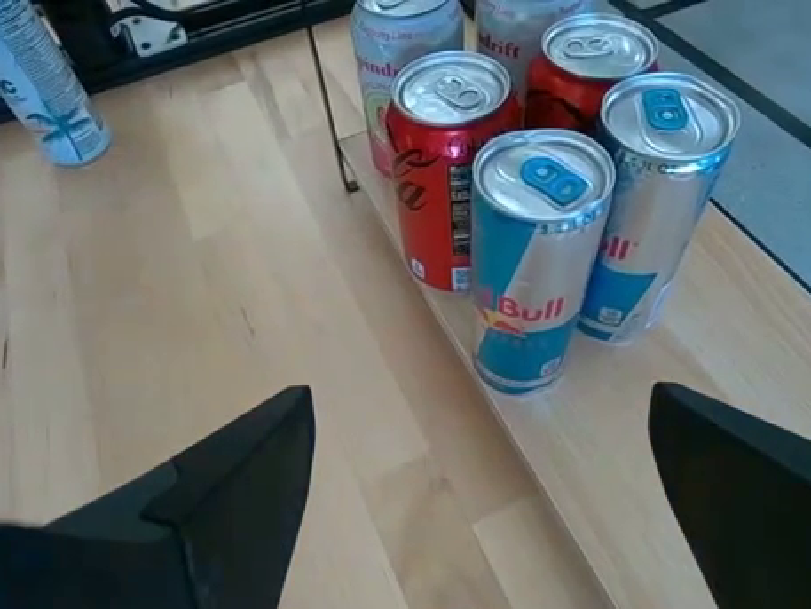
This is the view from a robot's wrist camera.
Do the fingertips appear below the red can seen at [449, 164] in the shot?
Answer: yes
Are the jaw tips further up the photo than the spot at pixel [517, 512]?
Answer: yes
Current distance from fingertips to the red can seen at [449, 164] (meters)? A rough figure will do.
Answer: 0.18 m
